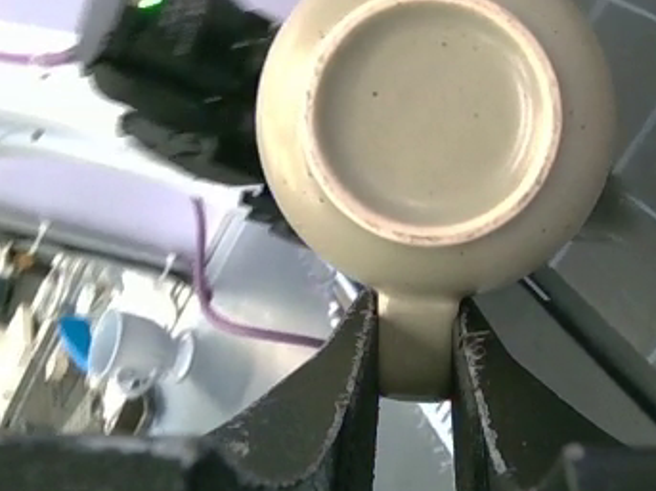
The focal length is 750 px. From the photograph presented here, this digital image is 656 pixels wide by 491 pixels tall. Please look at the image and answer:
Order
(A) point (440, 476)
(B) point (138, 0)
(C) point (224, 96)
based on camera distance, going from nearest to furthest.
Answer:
(B) point (138, 0) < (C) point (224, 96) < (A) point (440, 476)

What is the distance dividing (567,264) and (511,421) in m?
0.436

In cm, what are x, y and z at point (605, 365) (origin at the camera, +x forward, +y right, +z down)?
(45.6, 17.4, 7.6)

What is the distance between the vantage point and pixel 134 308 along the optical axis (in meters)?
1.106

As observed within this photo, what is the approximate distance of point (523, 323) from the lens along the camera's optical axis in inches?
20.24

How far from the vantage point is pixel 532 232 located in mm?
114

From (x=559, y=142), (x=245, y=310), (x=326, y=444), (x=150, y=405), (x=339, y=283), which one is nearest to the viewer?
(x=326, y=444)

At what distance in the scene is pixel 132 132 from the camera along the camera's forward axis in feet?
1.248

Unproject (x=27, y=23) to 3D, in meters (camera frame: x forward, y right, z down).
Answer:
(0.785, -0.298, -0.224)

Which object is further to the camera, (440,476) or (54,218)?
(54,218)

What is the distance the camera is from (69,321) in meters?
1.151

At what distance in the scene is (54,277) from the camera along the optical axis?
1423 mm

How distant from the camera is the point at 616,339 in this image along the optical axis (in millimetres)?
454

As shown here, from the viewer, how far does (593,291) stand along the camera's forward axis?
0.471 m

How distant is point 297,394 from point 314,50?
0.167 ft

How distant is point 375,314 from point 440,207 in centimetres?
2.5

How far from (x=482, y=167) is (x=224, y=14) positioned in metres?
0.230

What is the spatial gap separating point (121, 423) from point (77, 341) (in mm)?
155

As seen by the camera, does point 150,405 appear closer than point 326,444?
No

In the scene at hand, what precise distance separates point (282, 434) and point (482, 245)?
1.95 inches

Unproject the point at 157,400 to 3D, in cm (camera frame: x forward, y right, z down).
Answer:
(99.5, -21.2, 19.5)

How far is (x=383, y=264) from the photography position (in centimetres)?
12.0

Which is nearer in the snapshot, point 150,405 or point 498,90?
point 498,90
